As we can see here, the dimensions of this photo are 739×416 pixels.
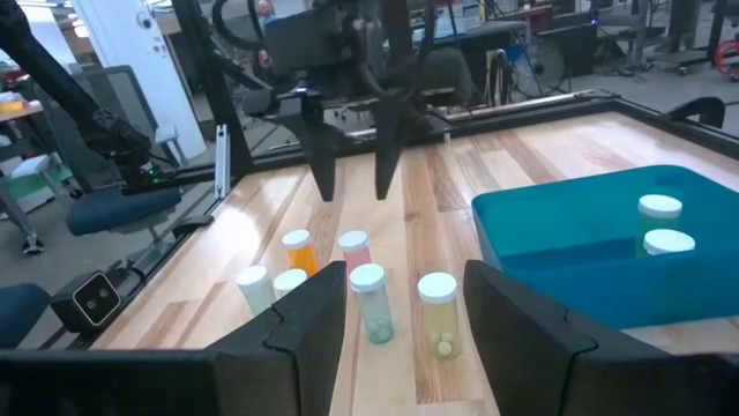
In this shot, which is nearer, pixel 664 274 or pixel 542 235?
pixel 664 274

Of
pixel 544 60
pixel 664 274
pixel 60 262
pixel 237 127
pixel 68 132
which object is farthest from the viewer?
pixel 544 60

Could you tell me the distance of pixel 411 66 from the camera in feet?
0.865

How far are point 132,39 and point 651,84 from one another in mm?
4454

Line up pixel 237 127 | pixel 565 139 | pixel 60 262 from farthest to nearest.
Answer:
pixel 60 262 > pixel 237 127 > pixel 565 139

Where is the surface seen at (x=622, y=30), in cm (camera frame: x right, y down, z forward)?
(252.4, -180.9, 373.8)

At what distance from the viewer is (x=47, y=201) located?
333.9 centimetres

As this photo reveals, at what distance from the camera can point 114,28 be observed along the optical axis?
2.930 m

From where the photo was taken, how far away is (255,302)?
1.021 feet

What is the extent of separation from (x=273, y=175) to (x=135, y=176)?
30.8 centimetres

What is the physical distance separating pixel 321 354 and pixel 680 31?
4.867 m

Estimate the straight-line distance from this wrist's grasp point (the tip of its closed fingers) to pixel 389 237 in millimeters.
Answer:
333

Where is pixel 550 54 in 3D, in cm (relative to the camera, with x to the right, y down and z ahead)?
(161.2, -140.6, 336.6)

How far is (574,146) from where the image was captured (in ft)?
1.941

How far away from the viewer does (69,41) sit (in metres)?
3.187

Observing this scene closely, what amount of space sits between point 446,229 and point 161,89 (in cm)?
354.6

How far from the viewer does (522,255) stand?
1.204 ft

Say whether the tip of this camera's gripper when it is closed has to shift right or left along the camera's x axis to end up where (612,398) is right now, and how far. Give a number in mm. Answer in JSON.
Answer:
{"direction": "right", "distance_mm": 22}

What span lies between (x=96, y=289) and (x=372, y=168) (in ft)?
1.436

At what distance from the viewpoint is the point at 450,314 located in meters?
0.257

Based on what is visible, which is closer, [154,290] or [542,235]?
[542,235]

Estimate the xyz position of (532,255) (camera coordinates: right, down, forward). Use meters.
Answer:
(0.157, 0.043, 0.364)

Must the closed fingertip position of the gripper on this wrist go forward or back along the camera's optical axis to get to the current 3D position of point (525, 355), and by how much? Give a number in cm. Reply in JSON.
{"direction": "back", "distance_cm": 3.7}

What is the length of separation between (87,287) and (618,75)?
4629mm

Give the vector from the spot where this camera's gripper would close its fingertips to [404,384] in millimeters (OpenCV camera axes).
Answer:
(13, 101, 152)

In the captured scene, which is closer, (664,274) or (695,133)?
(664,274)

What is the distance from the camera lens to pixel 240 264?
452mm
